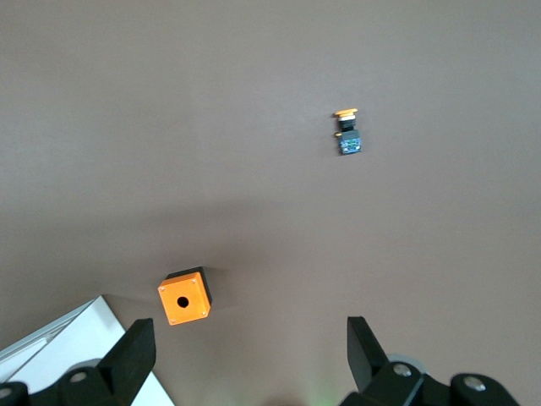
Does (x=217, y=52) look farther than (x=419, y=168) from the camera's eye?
No

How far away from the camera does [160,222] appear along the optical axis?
0.621 metres

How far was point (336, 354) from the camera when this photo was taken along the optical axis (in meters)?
0.673

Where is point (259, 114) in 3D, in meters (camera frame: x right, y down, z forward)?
(-0.025, -0.162, 0.593)

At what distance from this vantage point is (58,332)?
0.501m

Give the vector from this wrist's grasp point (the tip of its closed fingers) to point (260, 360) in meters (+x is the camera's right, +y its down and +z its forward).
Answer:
(-0.014, 0.263, 0.509)

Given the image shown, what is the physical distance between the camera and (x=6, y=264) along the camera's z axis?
62.6cm

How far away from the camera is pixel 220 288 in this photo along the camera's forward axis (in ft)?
2.116

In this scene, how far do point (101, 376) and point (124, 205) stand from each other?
554 millimetres

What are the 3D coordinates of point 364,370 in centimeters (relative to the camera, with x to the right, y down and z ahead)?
(3.4, 6.1, 12.0)

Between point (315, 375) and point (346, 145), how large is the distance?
1.558 feet

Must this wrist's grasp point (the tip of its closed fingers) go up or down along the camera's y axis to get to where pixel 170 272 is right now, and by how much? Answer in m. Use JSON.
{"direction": "down", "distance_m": 0.074}

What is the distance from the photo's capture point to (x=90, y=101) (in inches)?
22.93

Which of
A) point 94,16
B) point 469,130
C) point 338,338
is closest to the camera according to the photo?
point 94,16

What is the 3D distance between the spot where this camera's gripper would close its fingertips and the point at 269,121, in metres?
0.480

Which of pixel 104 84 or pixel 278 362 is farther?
pixel 278 362

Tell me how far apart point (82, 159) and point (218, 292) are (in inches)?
14.05

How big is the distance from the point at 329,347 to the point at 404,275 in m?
0.212

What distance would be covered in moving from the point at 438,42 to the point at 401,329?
0.553 m

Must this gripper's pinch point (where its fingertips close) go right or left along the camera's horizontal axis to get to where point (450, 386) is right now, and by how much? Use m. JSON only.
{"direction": "right", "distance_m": 0.066}

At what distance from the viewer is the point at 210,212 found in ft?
2.034

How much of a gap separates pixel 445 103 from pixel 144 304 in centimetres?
69.1

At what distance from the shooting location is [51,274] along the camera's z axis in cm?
63.2

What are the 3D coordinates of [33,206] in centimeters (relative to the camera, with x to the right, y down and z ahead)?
(-45.1, 0.5, 61.0)

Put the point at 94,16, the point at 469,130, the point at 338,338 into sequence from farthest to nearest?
1. the point at 338,338
2. the point at 469,130
3. the point at 94,16

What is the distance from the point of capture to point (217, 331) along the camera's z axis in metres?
0.659

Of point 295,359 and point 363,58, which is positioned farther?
point 295,359
